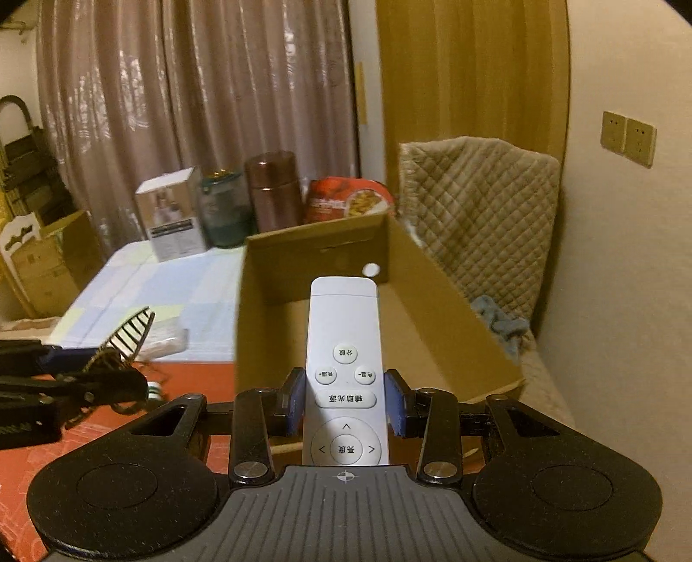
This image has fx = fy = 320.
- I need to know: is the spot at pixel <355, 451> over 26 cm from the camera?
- No
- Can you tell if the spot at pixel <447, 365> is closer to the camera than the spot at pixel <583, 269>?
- Yes
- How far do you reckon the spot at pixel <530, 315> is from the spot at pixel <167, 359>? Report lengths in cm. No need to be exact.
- Roughly 91 cm
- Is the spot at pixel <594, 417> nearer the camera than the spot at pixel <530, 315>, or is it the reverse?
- The spot at pixel <594, 417>
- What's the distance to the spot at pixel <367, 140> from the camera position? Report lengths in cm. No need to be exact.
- Roughly 103 cm
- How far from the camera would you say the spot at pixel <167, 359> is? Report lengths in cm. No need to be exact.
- Roughly 44 cm
